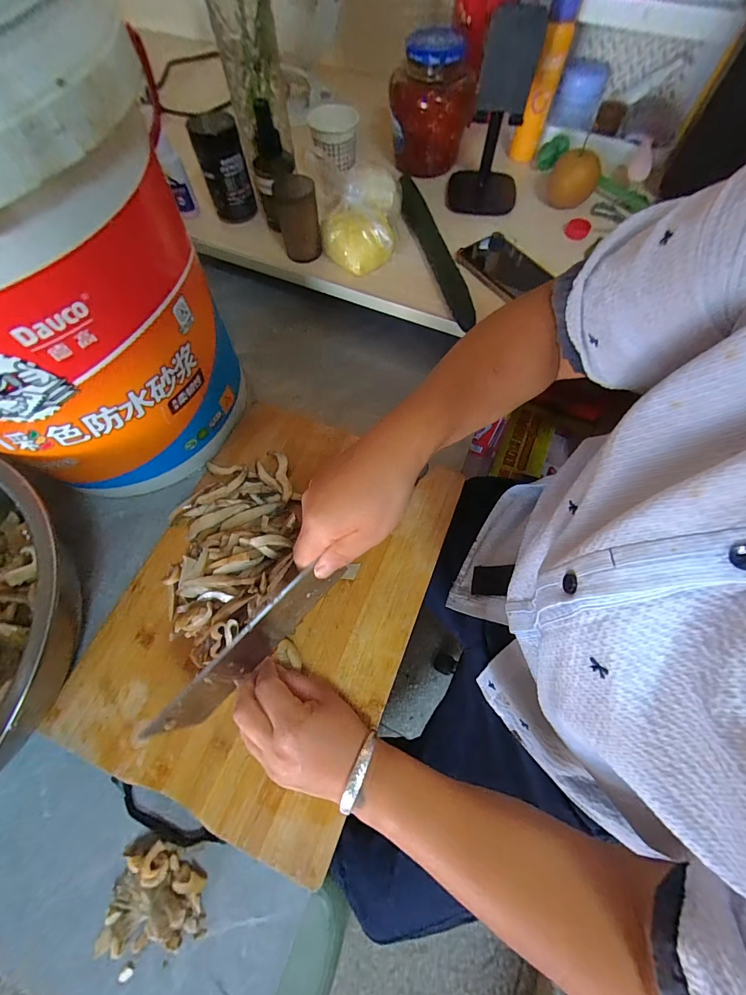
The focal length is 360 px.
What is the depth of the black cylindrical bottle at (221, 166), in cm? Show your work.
Edge pixels: (207, 111), (238, 223)
True size ≈ 16.7 cm
Size in pixels = √((238 - 207)² + (223 - 111)²) = 116 px
Distance = focal length · true size / size in pixels = 360 · 16.7 / 116 = 51.8 cm
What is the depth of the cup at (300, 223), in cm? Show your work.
Edge pixels: (291, 172), (303, 263)
True size ≈ 12.3 cm
Size in pixels = √((303 - 291)² + (263 - 172)²) = 92 px
Distance = focal length · true size / size in pixels = 360 · 12.3 / 92 = 48.1 cm
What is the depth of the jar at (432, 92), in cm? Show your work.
Edge pixels: (432, 26), (432, 178)
True size ≈ 22.8 cm
Size in pixels = 178 - 26 = 152 px
Distance = focal length · true size / size in pixels = 360 · 22.8 / 152 = 54.0 cm
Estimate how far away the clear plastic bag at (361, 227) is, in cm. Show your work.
Edge pixels: (370, 165), (352, 275)
True size ≈ 14.9 cm
Size in pixels = √((370 - 352)² + (275 - 165)²) = 111 px
Distance = focal length · true size / size in pixels = 360 · 14.9 / 111 = 48.3 cm
